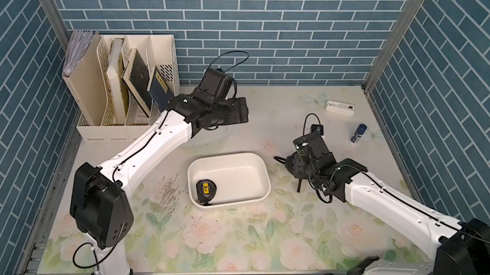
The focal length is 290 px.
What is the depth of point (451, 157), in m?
0.836
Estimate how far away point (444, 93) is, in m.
0.860
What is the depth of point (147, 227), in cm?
86.8
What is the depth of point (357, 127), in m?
1.010
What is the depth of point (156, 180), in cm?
96.3
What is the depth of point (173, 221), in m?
0.880
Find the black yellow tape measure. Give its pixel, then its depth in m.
(206, 188), 0.905 m
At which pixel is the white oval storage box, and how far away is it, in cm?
(240, 178), 96.2 cm
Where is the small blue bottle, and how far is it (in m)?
(362, 128), 0.988 m
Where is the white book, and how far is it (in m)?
(116, 74), 0.899 m
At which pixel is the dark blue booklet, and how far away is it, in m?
(159, 91), 1.069 m
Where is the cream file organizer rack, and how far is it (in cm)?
(119, 87), 93.4 cm
